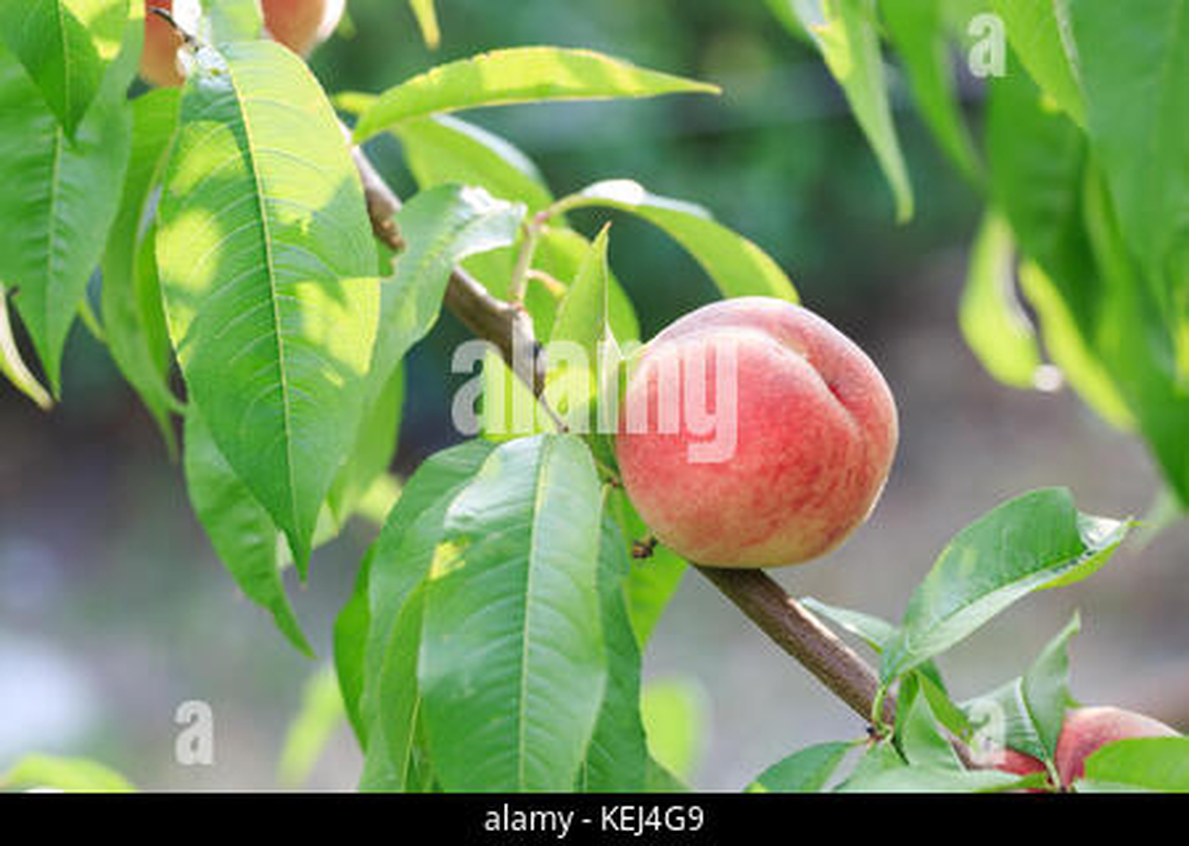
Operator: What's the depth to the brown branch near (730, 580)? Answer in centimeters.
Robot: roughly 51.9 centimetres
Operator: What distance separates the ripe peach near (754, 434) from the camera? Answer in centimeters.
Robot: roughly 50.9 centimetres
Operator: What's the depth of the green leaf near (268, 276) in this frame? Answer in centimeters.
Robot: roughly 47.3 centimetres
